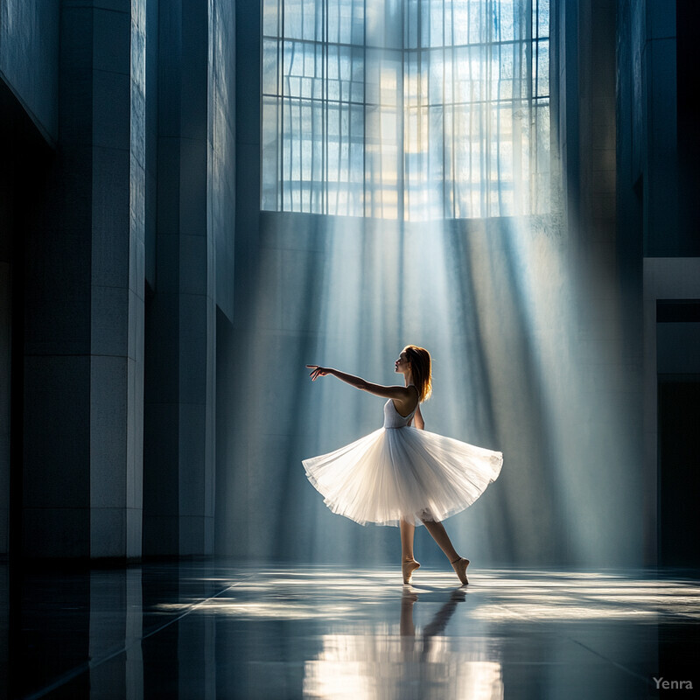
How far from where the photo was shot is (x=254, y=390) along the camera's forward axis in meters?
25.3

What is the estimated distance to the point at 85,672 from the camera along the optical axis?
3031 millimetres

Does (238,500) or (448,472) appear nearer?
(448,472)

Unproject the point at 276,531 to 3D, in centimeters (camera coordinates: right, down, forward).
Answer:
(-184, 457, 2517)

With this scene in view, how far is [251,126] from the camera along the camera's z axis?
25.3 meters

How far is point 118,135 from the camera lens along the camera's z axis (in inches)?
475

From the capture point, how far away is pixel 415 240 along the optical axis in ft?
87.7

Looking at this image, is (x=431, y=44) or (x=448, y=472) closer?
(x=448, y=472)

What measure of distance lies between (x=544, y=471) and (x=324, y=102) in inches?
436

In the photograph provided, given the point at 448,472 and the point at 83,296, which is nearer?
the point at 448,472

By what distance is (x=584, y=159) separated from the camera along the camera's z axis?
22359 millimetres

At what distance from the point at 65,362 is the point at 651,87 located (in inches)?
459

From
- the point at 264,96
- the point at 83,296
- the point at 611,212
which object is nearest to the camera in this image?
the point at 83,296

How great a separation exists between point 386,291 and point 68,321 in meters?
15.8

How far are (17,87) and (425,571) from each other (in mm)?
7045

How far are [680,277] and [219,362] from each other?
38.3 ft

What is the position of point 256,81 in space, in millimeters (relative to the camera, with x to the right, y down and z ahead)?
(-2359, -6790, 25344)

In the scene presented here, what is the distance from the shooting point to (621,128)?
20.9m

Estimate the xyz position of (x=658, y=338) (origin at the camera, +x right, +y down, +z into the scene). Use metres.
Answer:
(6.88, -0.26, 22.33)

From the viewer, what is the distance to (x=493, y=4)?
26.2 metres

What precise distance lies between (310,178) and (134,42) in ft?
45.3

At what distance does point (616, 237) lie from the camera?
21.7m

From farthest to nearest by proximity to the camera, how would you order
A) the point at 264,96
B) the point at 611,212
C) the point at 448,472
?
the point at 264,96
the point at 611,212
the point at 448,472
